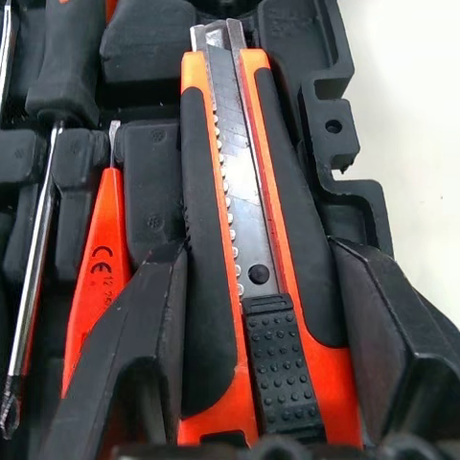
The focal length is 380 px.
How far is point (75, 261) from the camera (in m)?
0.108
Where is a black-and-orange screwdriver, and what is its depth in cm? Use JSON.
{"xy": [105, 273], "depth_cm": 10.3}
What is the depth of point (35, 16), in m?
0.146
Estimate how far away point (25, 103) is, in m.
0.135
